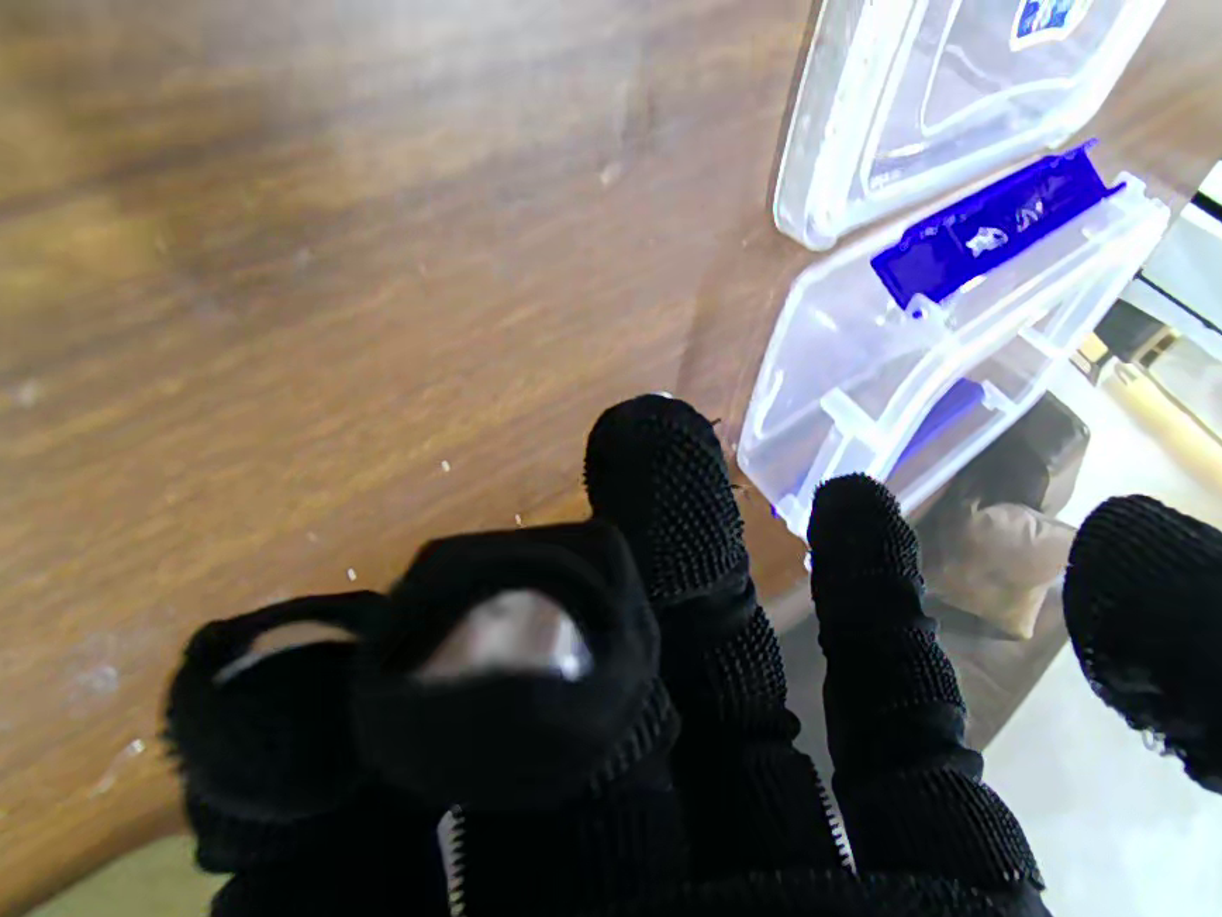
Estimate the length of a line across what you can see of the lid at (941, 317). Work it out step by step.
Real size ~ 19.7 cm
Endpoints: (754, 484), (1100, 177)
Apparent size = sqrt((1100 - 754)**2 + (484 - 177)**2) = 463 px
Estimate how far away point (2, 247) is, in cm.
10.2
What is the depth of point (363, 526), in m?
0.200
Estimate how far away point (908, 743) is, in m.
0.107
